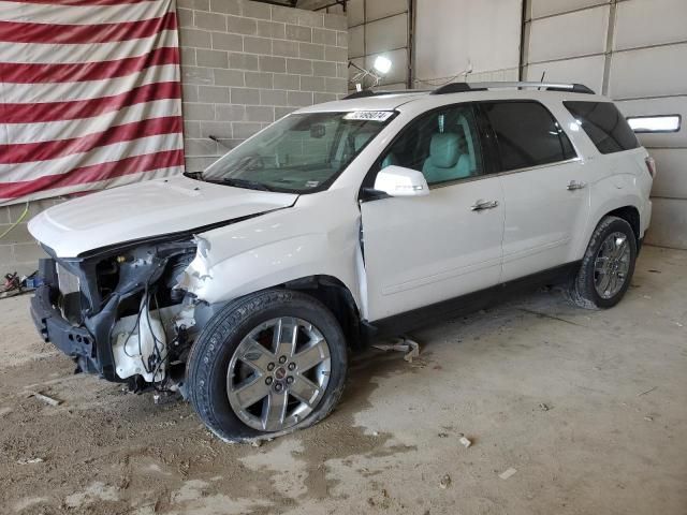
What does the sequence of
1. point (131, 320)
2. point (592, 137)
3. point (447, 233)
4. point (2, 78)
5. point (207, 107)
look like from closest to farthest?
point (131, 320) < point (447, 233) < point (592, 137) < point (2, 78) < point (207, 107)

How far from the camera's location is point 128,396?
11.3 feet

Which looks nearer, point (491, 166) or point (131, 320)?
point (131, 320)

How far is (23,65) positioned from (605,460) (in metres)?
5.83

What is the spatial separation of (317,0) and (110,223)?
1248cm

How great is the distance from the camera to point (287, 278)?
2.83 m

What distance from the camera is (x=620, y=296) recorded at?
4.96 meters

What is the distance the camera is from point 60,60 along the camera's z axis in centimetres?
569

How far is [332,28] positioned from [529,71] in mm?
3524

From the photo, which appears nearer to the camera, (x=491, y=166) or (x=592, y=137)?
(x=491, y=166)

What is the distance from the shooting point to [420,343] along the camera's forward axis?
13.7 feet

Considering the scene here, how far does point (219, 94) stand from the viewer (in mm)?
6719

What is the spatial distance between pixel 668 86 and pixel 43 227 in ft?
24.9

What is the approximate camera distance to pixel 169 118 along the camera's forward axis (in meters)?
6.38

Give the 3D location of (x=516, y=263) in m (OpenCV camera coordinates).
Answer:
(1.17, 0.04, 3.89)

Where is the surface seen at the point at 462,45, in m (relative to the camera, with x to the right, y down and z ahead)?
(2.19, -3.91, 10.59)

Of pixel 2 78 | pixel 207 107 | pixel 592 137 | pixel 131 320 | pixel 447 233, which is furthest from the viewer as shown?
pixel 207 107

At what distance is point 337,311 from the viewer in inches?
128

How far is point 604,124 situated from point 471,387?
246 centimetres

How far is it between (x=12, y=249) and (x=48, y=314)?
3.49 m

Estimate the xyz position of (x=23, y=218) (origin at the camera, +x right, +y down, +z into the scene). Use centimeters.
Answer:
(-321, -39, 577)

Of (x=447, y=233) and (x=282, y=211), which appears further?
(x=447, y=233)

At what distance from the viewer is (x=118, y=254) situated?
105 inches
